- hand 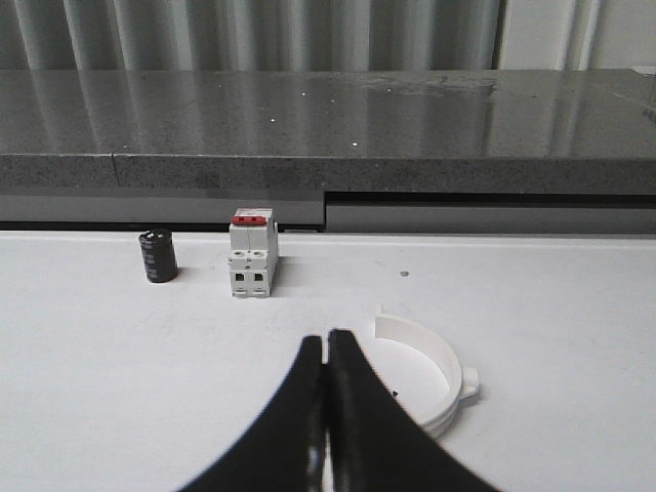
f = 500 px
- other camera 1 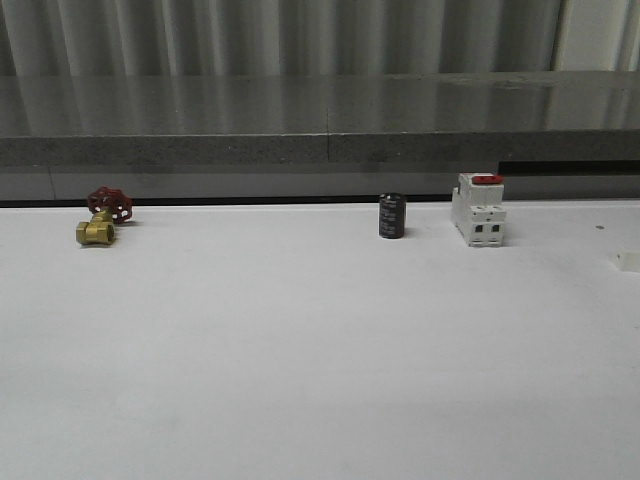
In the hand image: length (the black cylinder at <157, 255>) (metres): 0.05
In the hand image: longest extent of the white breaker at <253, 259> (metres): 0.08
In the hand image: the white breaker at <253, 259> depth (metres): 0.46
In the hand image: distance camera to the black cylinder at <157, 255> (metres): 0.48
